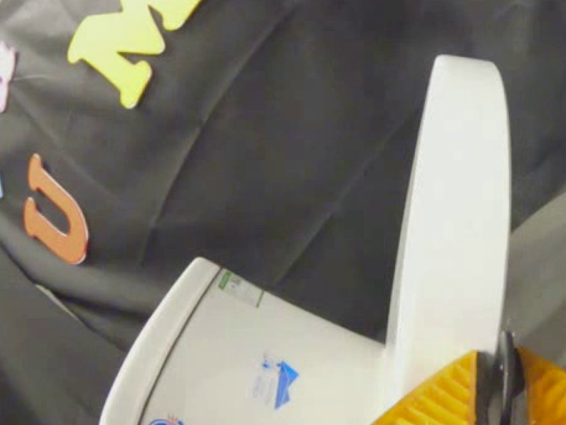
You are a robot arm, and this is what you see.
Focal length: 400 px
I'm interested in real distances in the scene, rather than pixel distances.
Euclidean distance the spot at pixel (219, 233) to the spot at pixel (224, 186) = 155mm
straight-line distance the spot at pixel (269, 302) to the spot at pixel (440, 34) = 735mm
lens-to-spot at pixel (219, 233) distance = 1123mm
